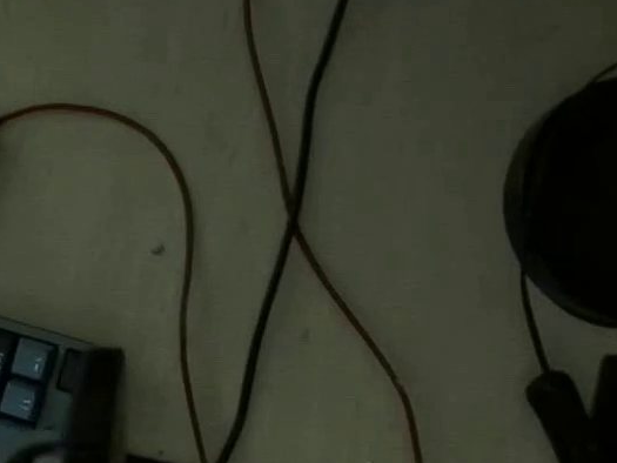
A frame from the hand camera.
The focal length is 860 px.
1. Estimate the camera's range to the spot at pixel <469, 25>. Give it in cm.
That's 45 centimeters.
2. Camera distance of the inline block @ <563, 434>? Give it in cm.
Depth: 42 centimeters.
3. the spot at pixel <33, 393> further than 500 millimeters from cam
nope
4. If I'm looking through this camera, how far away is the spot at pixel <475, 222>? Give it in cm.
The camera is 44 centimeters from the spot at pixel <475, 222>.
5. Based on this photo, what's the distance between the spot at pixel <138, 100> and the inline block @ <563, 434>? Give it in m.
Roughly 0.26 meters.
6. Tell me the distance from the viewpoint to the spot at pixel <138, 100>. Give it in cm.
43 centimeters.
